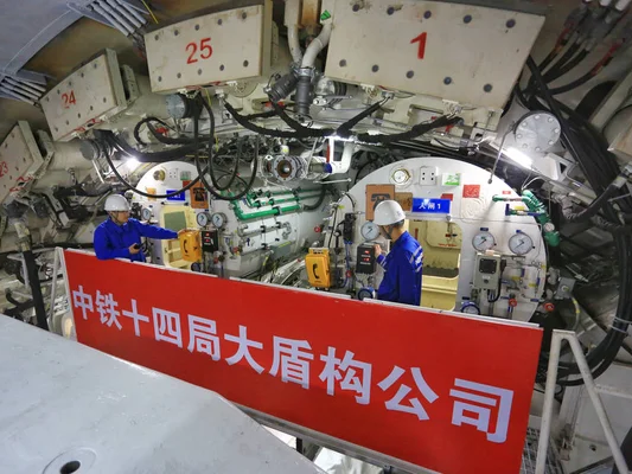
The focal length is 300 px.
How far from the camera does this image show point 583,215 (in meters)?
2.15

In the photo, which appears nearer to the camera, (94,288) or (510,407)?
(510,407)

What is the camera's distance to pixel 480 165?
4.36m

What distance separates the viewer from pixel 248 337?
2.00 meters

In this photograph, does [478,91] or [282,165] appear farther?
[282,165]

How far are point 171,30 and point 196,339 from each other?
7.85ft

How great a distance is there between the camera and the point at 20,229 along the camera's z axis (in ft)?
12.8

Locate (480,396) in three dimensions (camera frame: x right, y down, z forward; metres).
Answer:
(0.83, 0.80, 1.54)

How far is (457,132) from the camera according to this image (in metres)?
2.58

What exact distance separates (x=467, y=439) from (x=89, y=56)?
438 cm

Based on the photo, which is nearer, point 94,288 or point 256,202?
point 94,288

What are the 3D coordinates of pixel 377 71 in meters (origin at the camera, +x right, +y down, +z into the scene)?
(0.39, -1.05, 1.92)

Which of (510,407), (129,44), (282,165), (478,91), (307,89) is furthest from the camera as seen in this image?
(282,165)

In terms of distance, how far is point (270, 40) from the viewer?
2.16 m

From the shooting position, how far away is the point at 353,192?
13.1ft

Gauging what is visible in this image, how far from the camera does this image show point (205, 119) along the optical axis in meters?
3.60

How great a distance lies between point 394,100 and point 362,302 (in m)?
1.76

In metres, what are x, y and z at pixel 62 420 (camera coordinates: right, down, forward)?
(-0.81, 0.58, 0.93)

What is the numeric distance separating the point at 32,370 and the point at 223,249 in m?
4.09

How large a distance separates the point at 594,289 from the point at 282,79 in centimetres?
412

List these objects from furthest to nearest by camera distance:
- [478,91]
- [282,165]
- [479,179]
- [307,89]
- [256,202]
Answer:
[256,202] → [282,165] → [479,179] → [307,89] → [478,91]

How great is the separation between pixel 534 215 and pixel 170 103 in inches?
155

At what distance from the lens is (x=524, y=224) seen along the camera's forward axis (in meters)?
3.28
